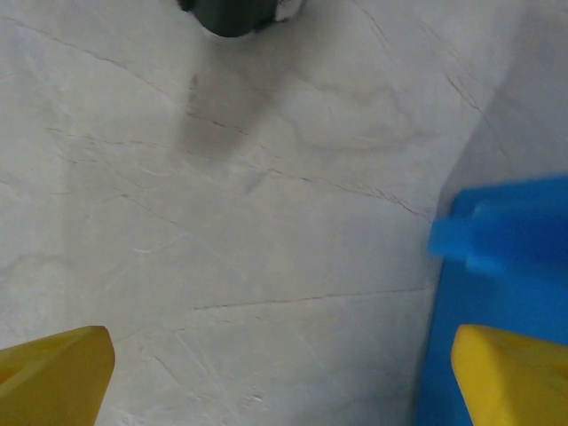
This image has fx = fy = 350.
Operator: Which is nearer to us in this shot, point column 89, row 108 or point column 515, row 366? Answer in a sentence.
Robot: Point column 515, row 366 is the nearer one.
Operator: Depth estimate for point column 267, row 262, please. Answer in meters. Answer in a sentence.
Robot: Point column 267, row 262 sits about 0.135 m away.
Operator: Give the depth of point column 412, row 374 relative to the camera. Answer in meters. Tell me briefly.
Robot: About 0.150 m from the camera.
